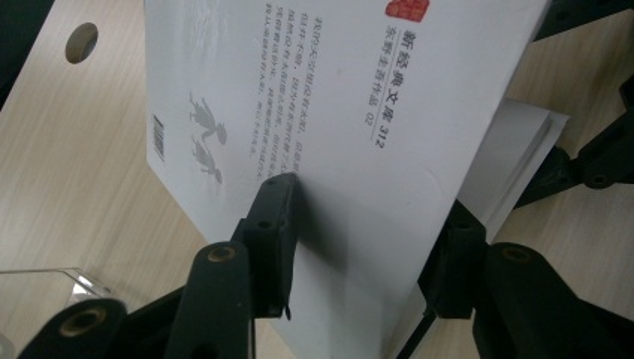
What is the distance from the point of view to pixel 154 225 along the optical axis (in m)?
0.268

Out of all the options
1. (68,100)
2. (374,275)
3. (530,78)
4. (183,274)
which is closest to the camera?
(374,275)

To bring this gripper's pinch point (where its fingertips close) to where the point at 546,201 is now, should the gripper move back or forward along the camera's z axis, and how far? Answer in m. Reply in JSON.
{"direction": "forward", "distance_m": 0.067}

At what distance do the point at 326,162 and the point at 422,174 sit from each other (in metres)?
0.029

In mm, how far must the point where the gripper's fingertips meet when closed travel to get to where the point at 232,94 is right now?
77

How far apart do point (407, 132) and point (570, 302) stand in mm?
46

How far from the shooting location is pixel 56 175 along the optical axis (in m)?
0.324

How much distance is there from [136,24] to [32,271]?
26.1cm

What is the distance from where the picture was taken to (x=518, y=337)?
5.6 cm

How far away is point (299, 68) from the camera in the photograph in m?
0.101

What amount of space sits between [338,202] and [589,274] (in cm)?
15.9

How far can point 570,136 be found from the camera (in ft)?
0.603

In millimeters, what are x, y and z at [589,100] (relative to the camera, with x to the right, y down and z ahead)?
(156, -45, 184)

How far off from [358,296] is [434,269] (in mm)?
24

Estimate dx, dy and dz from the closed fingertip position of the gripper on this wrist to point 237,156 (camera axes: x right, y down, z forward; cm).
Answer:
(-4.9, -1.9, 4.5)

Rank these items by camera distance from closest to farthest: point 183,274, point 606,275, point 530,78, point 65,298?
point 606,275 → point 530,78 → point 183,274 → point 65,298

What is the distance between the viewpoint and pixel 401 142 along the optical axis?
0.079 metres

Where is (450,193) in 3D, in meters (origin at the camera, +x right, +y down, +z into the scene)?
(0.030, 0.003, 0.072)

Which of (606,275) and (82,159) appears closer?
(606,275)

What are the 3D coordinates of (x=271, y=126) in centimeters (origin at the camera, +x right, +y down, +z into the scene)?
(-1.7, -2.0, 12.3)

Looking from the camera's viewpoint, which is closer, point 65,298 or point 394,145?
point 394,145

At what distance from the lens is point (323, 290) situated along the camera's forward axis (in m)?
0.108

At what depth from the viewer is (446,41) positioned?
0.069 m

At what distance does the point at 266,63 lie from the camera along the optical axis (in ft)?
0.389

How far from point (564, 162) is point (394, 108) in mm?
113

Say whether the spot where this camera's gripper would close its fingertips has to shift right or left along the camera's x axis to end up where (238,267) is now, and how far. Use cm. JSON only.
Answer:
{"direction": "left", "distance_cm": 2.6}

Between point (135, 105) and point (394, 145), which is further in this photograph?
point (135, 105)
